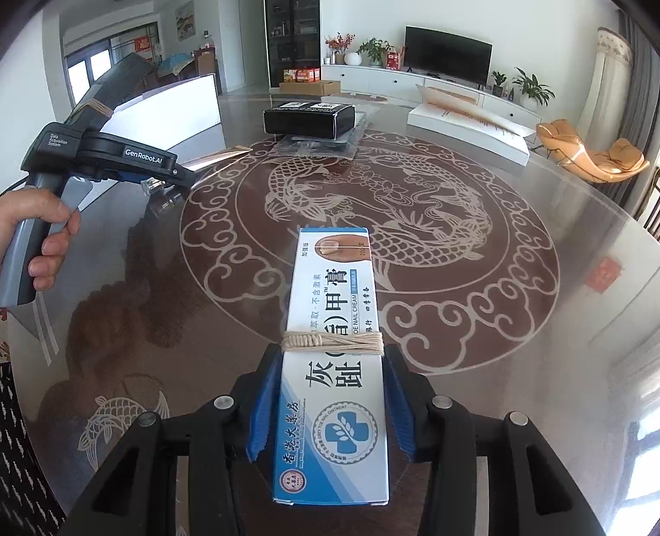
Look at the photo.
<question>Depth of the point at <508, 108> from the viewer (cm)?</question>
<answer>Estimated at 175.5 cm.</answer>
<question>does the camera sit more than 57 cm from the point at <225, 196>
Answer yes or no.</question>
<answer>No</answer>
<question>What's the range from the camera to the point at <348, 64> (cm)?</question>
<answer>Maybe 231.8 cm.</answer>
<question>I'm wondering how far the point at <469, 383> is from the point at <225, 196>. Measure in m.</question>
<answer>approx 0.240 m</answer>
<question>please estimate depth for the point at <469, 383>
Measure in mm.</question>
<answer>It's 114 mm away.</answer>
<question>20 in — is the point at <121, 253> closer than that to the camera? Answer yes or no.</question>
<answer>Yes</answer>
